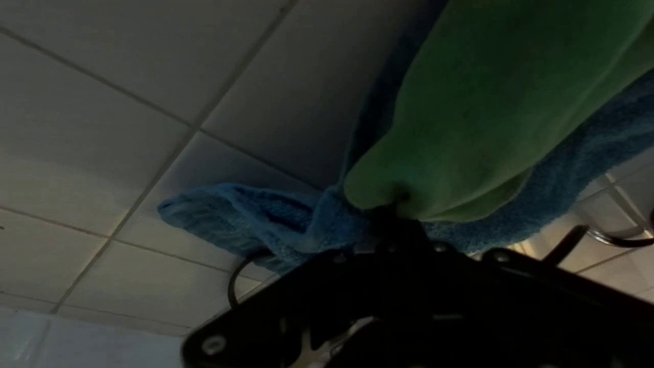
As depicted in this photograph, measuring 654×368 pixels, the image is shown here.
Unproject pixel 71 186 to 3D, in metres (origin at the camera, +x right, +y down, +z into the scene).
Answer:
(-0.133, 0.000, 0.194)

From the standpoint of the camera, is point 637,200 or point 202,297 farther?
point 202,297

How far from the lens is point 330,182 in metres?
0.21

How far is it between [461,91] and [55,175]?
19.3 centimetres

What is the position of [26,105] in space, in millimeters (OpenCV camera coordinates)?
(-126, -34, 156)

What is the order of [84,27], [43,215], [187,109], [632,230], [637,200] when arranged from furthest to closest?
1. [632,230]
2. [637,200]
3. [43,215]
4. [187,109]
5. [84,27]

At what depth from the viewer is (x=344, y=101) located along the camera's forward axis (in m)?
0.17

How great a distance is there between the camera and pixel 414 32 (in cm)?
14.5

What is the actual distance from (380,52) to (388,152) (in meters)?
0.04

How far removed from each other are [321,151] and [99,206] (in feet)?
0.42

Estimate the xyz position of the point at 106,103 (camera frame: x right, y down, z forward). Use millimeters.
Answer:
(-94, -35, 158)

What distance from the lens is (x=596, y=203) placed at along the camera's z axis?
0.25 metres

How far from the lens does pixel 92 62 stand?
0.14 metres

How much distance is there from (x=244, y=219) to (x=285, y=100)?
78 mm

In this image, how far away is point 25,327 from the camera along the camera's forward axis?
0.29 m

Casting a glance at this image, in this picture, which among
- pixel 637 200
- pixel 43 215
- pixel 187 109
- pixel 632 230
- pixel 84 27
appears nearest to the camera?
pixel 84 27

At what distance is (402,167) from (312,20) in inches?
2.52

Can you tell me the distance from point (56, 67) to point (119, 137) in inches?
1.48

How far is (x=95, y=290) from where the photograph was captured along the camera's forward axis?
279 mm

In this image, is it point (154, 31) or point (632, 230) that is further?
point (632, 230)

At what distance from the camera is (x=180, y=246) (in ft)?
0.80

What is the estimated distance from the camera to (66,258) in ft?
0.80
